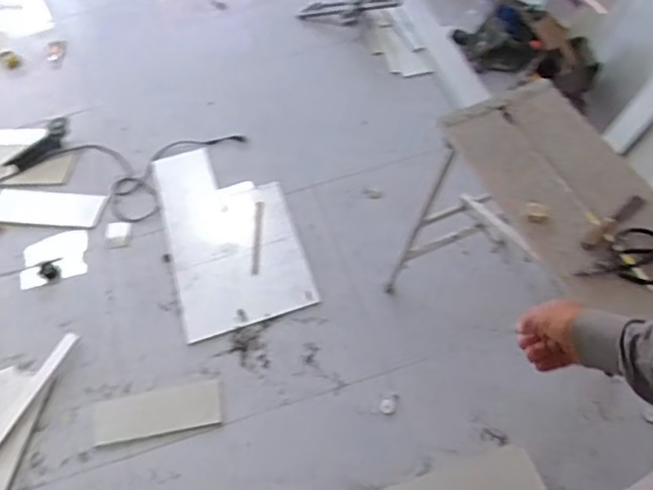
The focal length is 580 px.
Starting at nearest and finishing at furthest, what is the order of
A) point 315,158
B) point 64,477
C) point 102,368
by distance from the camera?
point 64,477 < point 102,368 < point 315,158

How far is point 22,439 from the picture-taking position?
5.362 feet

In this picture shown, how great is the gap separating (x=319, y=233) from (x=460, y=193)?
61.3 cm

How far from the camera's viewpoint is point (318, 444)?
1554 mm

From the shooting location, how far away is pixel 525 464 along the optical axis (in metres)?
1.425

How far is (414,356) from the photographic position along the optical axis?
1.641 m

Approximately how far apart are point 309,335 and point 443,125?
2.702 ft

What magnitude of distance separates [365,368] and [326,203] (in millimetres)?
600

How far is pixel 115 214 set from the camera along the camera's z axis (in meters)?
2.045

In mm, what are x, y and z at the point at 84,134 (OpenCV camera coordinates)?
(-908, -414, 2181)

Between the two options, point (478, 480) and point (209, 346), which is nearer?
point (478, 480)

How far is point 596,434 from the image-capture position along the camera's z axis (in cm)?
141.9

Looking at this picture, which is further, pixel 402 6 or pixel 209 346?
pixel 402 6

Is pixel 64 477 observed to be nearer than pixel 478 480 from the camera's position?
No

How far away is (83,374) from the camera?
68.73 inches

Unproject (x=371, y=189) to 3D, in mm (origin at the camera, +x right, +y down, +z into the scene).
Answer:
(152, -186, 1956)

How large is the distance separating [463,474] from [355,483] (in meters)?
0.270

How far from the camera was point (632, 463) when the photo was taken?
1.356 m

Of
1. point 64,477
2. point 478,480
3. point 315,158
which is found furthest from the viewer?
point 315,158

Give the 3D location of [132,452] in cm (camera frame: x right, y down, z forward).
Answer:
(-53.4, 57.2, 159.8)

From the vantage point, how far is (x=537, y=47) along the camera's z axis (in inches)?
72.93

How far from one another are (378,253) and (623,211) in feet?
3.039

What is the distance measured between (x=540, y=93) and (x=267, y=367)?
105.8 cm
